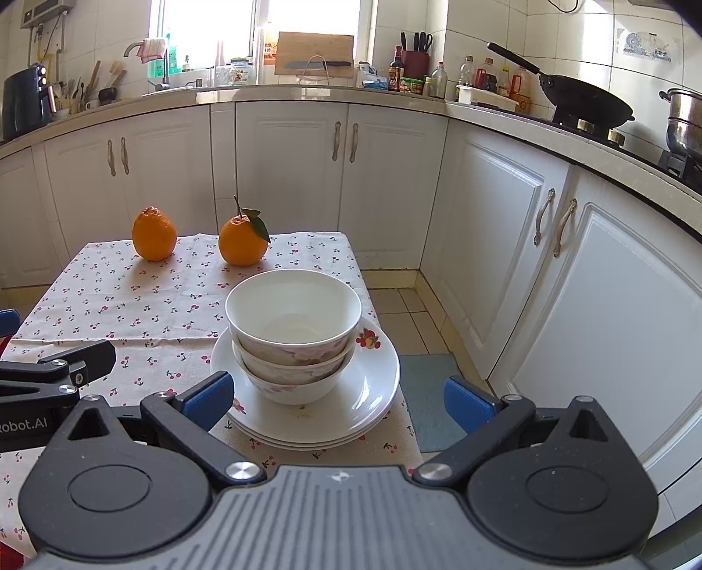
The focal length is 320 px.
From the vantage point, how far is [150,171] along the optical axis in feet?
3.194

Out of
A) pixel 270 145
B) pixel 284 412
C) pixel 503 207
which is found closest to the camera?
pixel 284 412

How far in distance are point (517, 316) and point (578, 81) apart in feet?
2.226

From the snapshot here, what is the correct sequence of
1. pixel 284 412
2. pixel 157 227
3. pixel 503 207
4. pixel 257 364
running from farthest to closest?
1. pixel 503 207
2. pixel 157 227
3. pixel 284 412
4. pixel 257 364

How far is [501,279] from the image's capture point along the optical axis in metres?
0.834

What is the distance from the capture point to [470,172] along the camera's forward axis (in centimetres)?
94.9

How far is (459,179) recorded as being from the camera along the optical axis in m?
1.023

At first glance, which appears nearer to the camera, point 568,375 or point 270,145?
point 568,375

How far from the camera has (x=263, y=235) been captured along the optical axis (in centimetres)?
48.6

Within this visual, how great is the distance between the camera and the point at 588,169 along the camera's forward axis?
486 mm

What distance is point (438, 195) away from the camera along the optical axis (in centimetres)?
119.1

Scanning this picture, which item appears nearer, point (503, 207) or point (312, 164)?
point (503, 207)

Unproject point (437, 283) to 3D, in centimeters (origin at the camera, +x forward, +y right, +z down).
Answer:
(126.9, 38.9, -7.1)

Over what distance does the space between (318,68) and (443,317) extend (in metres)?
1.196

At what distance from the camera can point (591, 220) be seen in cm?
50.5

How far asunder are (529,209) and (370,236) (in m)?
0.701

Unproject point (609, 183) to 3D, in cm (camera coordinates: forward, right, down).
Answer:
(43.8, 51.9, -22.6)

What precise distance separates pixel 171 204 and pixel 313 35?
39.07 inches

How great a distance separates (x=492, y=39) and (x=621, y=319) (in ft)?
4.396

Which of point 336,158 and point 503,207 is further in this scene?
point 336,158

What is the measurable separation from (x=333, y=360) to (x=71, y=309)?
0.436m

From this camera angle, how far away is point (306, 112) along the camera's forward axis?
3.146 ft

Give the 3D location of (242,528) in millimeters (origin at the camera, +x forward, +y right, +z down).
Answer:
(39, -15, 34)
